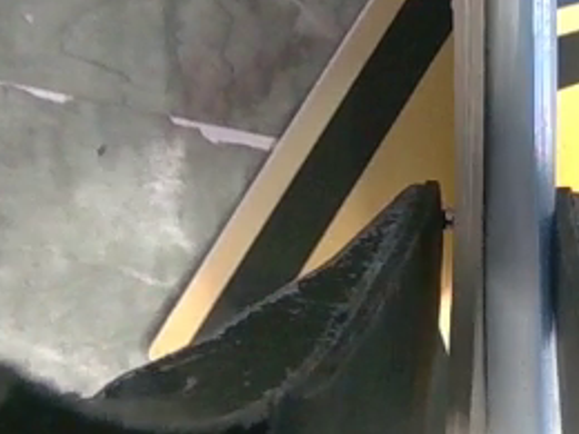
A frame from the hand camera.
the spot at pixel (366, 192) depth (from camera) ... 19.0 cm
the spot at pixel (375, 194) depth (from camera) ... 19.1 cm
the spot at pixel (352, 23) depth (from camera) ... 17.3 cm
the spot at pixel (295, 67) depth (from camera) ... 17.2 cm
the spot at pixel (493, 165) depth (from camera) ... 13.9 cm
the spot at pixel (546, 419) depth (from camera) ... 14.3 cm
